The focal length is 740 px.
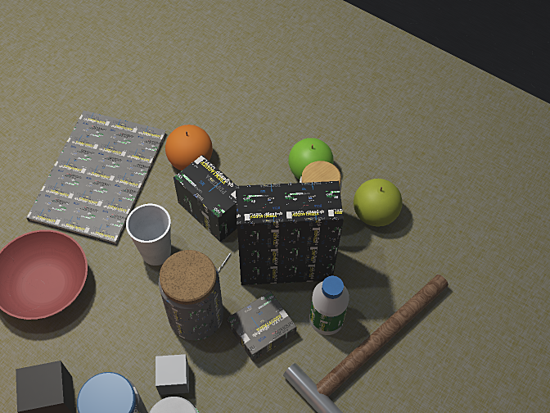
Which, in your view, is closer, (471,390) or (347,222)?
(471,390)

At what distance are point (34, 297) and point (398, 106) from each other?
723 mm

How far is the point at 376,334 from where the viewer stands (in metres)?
1.12

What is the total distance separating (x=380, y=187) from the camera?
1183 millimetres

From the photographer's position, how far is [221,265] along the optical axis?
1198 millimetres

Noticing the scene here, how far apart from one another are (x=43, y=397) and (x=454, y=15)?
75.54 inches

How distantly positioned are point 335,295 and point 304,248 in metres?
0.09

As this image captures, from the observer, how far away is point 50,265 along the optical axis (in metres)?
1.19

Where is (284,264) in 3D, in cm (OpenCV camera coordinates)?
(1.4, 8.8, 112.7)

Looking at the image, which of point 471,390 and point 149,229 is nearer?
point 471,390

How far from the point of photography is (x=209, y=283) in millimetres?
1022

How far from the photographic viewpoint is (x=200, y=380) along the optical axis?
1102 millimetres

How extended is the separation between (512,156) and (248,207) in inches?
21.55

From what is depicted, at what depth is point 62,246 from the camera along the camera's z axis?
1.19 m

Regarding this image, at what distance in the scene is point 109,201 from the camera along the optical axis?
124.6 cm

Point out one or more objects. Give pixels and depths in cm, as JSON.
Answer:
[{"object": "bowl", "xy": [38, 274], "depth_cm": 118.3}, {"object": "bottle", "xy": [329, 306], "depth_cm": 106.2}, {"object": "jar", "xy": [191, 294], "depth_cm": 101.2}, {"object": "box", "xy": [208, 197], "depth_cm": 117.2}]

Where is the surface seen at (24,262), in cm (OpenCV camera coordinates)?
(-40.7, 9.1, 118.5)
